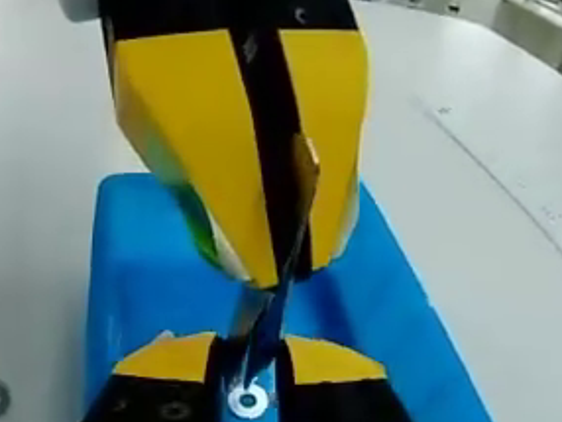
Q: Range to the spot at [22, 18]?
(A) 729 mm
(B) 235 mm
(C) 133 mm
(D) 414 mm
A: (D)
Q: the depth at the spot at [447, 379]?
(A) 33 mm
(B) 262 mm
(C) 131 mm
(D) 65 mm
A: (C)
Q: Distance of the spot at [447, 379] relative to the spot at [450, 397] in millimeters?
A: 7 mm
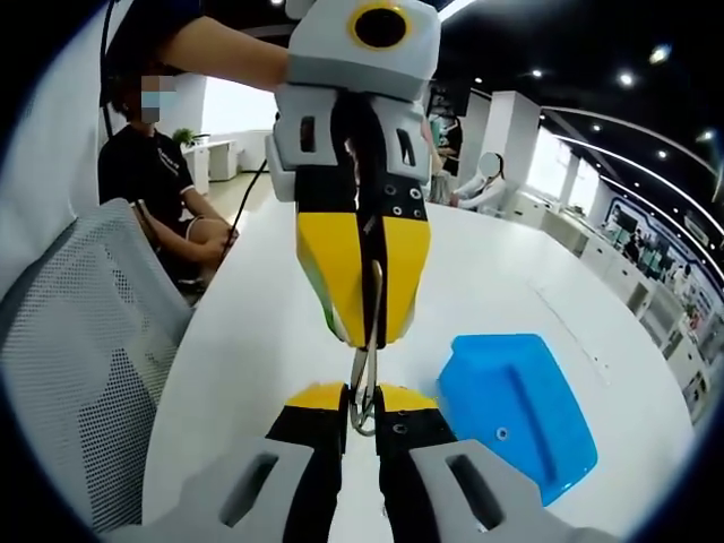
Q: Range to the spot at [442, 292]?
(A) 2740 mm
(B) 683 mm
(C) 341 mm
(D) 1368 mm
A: (C)
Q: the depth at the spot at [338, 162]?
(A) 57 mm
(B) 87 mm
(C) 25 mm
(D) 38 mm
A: (B)
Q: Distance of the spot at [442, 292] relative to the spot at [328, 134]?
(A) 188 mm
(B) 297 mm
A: (B)
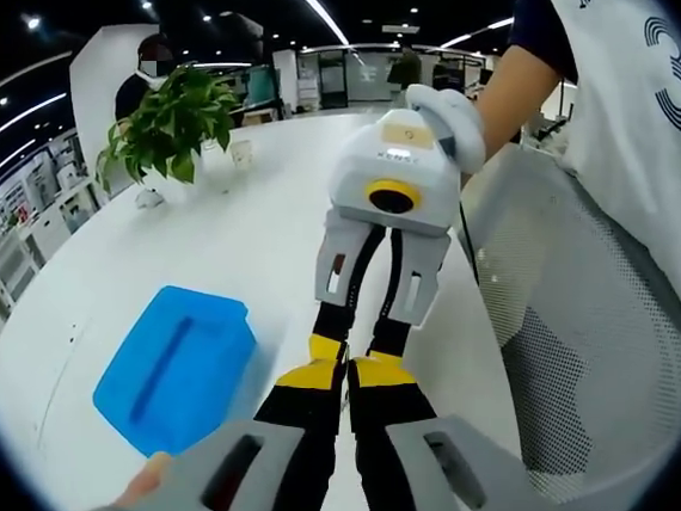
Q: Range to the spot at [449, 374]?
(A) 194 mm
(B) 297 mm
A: (A)
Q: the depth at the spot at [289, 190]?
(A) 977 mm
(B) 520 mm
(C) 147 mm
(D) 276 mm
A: (B)
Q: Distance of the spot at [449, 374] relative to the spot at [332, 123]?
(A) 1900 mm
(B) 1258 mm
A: (B)
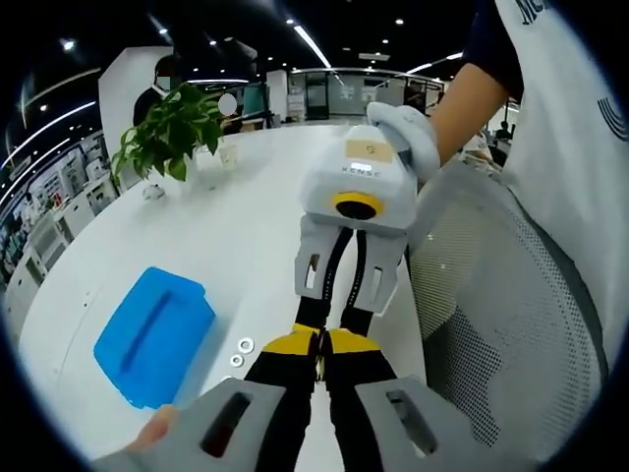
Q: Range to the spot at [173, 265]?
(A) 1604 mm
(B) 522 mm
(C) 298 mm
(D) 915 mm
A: (C)
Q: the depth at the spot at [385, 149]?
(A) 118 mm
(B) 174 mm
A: (A)
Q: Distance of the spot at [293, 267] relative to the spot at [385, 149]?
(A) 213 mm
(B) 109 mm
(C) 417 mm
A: (A)
